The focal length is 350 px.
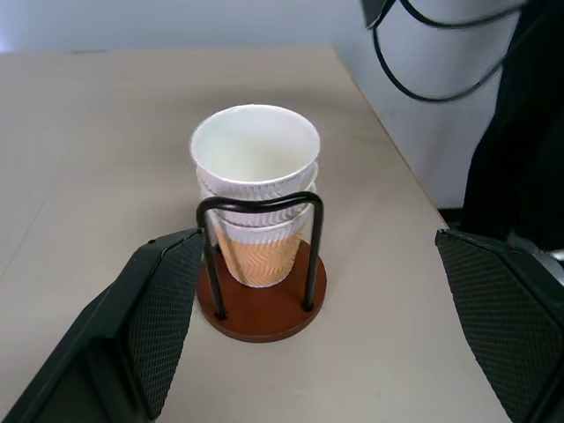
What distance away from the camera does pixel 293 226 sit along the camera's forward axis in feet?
0.671

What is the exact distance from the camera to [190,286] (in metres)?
0.091

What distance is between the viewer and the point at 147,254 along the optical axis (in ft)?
0.249

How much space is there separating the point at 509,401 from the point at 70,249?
32.9 centimetres

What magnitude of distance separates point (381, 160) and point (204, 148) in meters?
0.250

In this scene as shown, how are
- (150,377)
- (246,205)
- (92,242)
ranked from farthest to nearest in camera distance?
(92,242), (246,205), (150,377)

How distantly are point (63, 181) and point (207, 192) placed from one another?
0.824 ft

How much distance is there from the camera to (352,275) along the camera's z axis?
287 mm

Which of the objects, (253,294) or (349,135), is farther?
(349,135)

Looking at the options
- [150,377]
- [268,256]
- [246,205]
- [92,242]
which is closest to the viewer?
[150,377]

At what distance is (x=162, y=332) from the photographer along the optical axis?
2.86 inches

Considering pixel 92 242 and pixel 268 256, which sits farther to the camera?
pixel 92 242

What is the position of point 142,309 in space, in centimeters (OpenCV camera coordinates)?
(-2.6, 1.8, 6.5)

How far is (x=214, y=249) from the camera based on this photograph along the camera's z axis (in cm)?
28.8

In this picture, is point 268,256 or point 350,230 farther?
point 350,230

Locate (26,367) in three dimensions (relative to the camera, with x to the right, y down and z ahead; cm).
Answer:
(-17.4, 10.5, 23.1)

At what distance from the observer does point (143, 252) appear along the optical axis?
0.253 ft

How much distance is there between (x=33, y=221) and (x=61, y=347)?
1.092ft

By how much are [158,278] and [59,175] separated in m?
0.375

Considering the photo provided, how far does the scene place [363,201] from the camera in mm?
351

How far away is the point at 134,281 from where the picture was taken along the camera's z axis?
67 mm

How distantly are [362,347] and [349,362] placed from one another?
0.015 metres

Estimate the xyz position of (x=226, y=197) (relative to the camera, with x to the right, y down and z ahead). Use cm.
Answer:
(-2.8, -0.8, 17.6)
